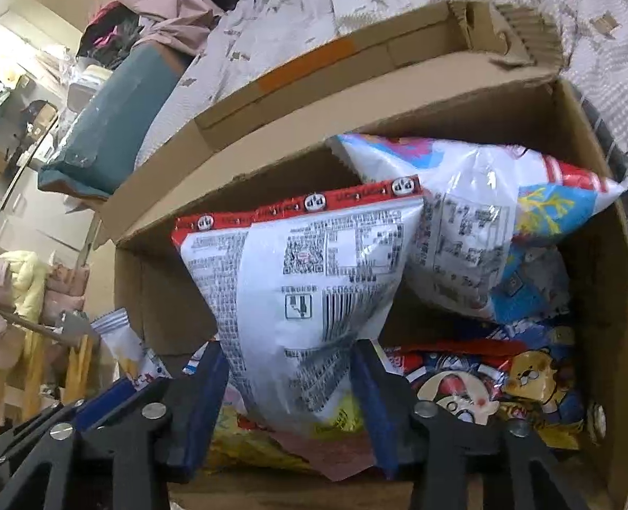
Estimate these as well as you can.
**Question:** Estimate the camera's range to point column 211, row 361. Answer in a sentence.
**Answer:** I'd estimate 3.8in.

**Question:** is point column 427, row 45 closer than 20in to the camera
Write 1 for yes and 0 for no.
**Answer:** 1

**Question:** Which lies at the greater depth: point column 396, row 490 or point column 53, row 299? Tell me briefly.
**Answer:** point column 53, row 299

